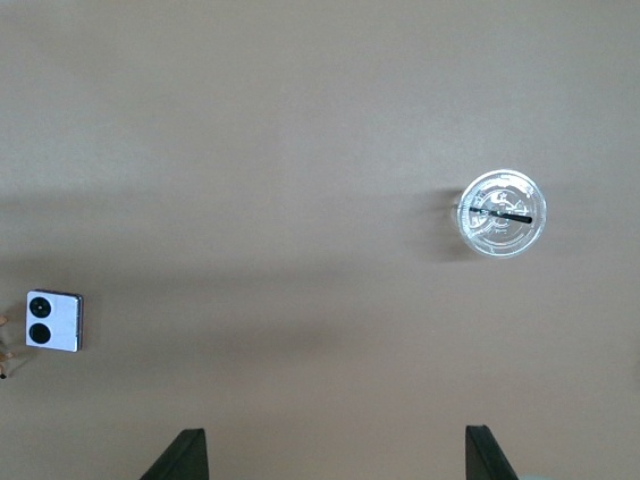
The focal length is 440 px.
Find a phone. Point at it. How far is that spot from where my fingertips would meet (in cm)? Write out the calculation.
Where the fingertips would meet: at (337, 434), depth ≈ 16.4 cm
Phone: at (53, 321), depth ≈ 64.5 cm
Ahead = object depth - fingertip depth = 64.5 - 16.4 = 48.1 cm
Right of the fingertips ≈ -45.2 cm
Down from the fingertips ≈ 1.1 cm
Distance = sqrt(ahead^2 + right^2 + down^2) = sqrt(48.1^2 + (-45.2)^2 + 1.1^2) = 66.0 cm
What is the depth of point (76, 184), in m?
0.63
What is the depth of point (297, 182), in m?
0.62
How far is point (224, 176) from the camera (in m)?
0.62
